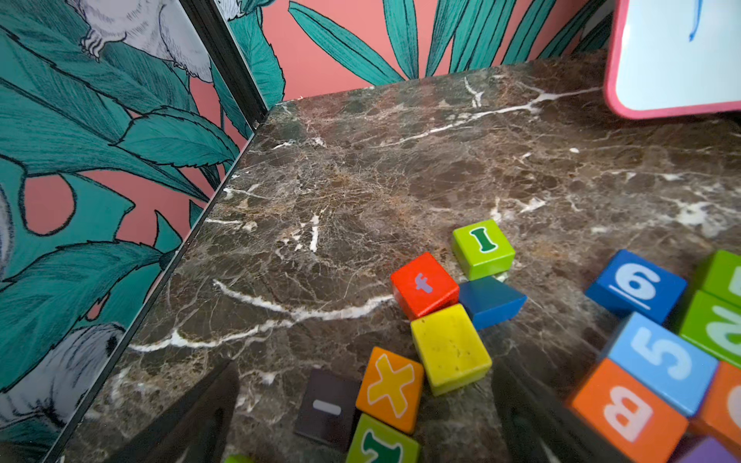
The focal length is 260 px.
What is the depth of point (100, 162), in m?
0.25
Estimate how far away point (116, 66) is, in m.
0.27
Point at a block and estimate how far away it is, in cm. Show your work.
Pixel: (456, 360)
Opposite edges: (421, 359), (479, 337)
Apparent span = √((479 − 421)² + (359 − 337)²) = 62 px
True span ≈ 3.0 cm
Distance from the camera = focal length × true span ÷ apparent span = 260 × 3.0 ÷ 62 = 12.6 cm
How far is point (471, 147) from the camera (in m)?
0.25
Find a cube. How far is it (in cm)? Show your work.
Pixel: (425, 290)
Opposite edges: (408, 263), (437, 309)
Apparent span = √((437 − 408)² + (309 − 263)²) = 54 px
True span ≈ 2.9 cm
Distance from the camera = focal length × true span ÷ apparent span = 260 × 2.9 ÷ 54 = 14.0 cm
